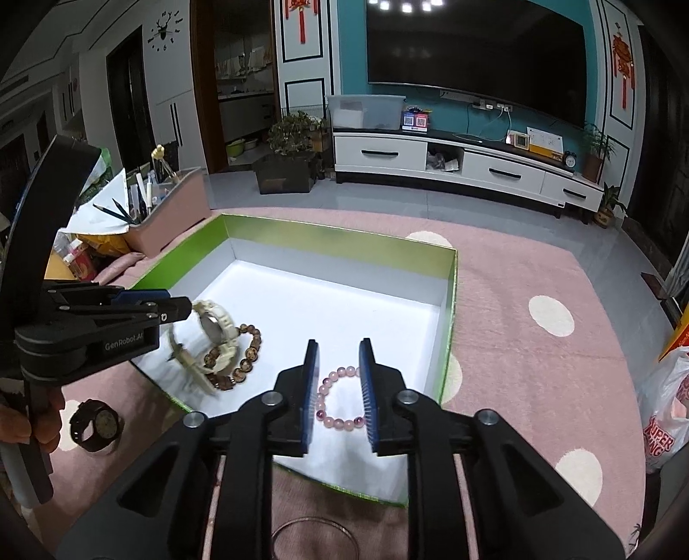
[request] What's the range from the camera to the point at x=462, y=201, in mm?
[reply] 1537 mm
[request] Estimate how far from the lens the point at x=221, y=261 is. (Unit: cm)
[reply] 32.1 cm
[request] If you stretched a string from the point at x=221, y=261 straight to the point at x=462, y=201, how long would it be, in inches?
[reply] 63.5 in
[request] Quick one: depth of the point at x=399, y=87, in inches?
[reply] 57.8 in
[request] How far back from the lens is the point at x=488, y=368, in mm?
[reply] 206 mm
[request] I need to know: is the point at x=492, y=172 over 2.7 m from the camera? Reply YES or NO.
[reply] NO
